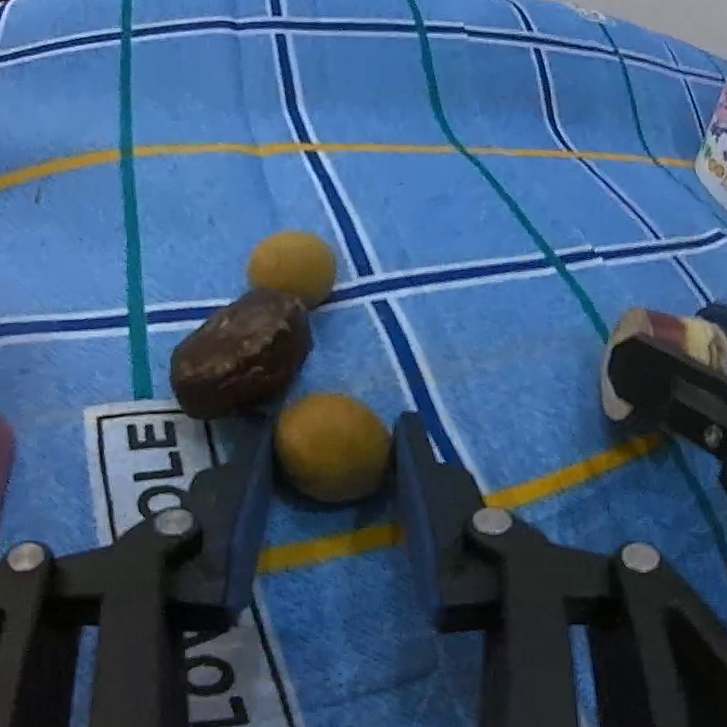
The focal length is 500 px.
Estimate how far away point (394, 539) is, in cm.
11.3
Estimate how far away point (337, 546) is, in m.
0.111
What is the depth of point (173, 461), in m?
0.119
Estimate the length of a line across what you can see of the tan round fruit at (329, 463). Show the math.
Actual size ≈ 2.6 cm
Endpoints: (325, 502), (337, 393)
Size in the image = √((337 − 325)² + (502 − 393)²) = 110 px
